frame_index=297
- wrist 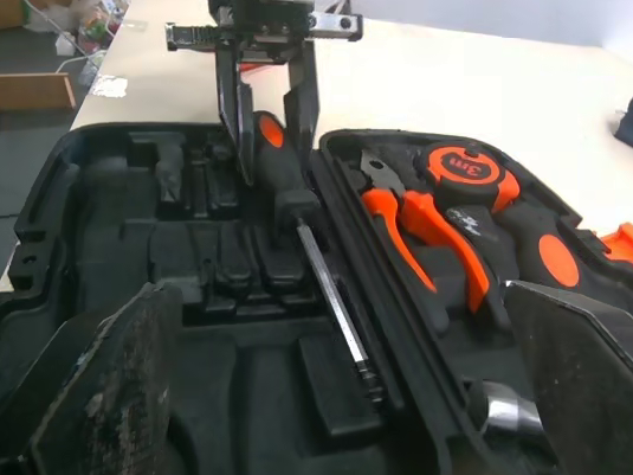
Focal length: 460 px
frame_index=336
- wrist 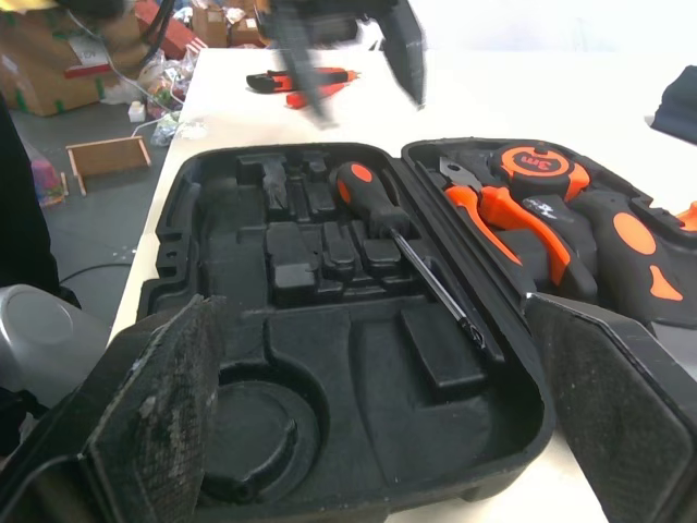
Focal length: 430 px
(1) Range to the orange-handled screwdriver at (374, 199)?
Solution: Looks like 26.3 cm.
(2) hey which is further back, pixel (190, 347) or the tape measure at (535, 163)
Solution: My answer is the tape measure at (535, 163).
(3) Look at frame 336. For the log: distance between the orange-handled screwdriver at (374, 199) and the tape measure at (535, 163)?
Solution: Roughly 13.0 cm.
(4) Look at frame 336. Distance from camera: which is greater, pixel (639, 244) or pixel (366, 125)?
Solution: Pixel (366, 125) is more distant.
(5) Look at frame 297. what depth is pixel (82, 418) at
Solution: Estimated at 5.6 cm.
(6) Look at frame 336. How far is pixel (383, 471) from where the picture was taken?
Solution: Approximately 14.0 cm.
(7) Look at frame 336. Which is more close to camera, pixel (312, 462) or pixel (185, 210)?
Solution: Closer: pixel (312, 462)
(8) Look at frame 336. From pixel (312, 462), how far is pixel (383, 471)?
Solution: Roughly 2.4 cm.
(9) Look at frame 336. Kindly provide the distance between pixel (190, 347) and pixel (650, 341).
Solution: Best guess: 7.7 cm.
